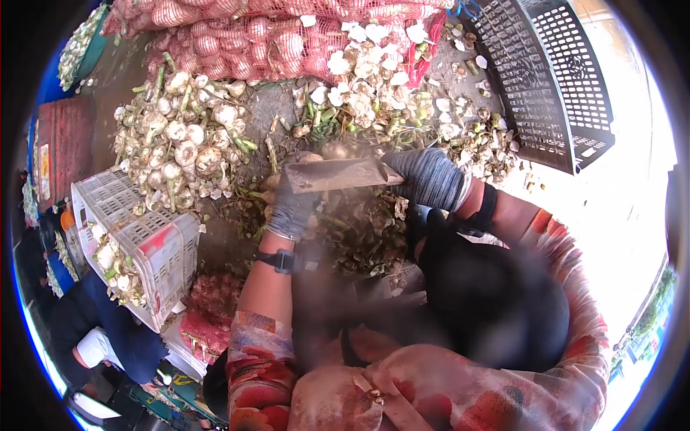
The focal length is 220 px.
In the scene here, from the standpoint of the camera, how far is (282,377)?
23.4 centimetres

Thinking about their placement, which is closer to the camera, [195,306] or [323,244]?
[323,244]

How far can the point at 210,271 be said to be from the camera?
2.115ft

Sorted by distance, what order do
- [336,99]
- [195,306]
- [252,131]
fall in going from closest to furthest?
[336,99]
[252,131]
[195,306]

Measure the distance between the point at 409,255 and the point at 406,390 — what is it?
0.379m

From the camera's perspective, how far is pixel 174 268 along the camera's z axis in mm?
493

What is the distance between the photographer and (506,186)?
486mm

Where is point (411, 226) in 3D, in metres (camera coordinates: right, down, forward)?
(0.147, 0.016, 0.489)

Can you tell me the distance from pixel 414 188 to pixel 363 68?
257mm

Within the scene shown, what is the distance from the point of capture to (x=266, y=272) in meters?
0.307

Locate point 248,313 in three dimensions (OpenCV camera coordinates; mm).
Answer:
(-140, 134, 273)

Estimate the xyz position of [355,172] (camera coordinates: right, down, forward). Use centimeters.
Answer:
(1.2, -6.4, 29.7)

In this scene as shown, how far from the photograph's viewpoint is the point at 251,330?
0.258 m

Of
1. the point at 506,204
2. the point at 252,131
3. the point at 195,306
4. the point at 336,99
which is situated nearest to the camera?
the point at 506,204

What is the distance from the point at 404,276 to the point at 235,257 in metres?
0.511

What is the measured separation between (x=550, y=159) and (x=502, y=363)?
1.449 feet

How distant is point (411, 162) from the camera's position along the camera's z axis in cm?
28.7

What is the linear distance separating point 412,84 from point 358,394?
50.9 cm

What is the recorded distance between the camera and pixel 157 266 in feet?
1.290

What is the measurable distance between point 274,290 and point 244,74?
41.5cm

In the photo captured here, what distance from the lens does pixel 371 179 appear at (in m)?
0.298

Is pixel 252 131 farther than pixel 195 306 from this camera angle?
No

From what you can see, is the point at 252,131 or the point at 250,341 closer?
the point at 250,341
